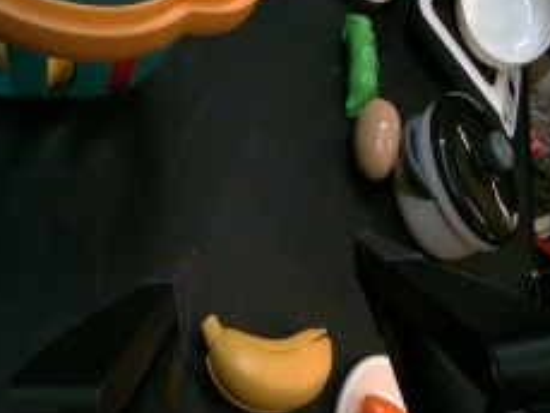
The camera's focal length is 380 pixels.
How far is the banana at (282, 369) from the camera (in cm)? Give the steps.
Actual size: about 10.2 cm
Endpoints: (208, 361), (330, 375)
Size in the image = sqrt((330 - 208)^2 + (375 - 361)^2) = 123 px
Depth = focal length * actual size / size in the image = 380 * 10.2 / 123 = 31.5 cm
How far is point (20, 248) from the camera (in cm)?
26.4
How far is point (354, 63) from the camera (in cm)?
47.1
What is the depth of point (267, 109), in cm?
40.3
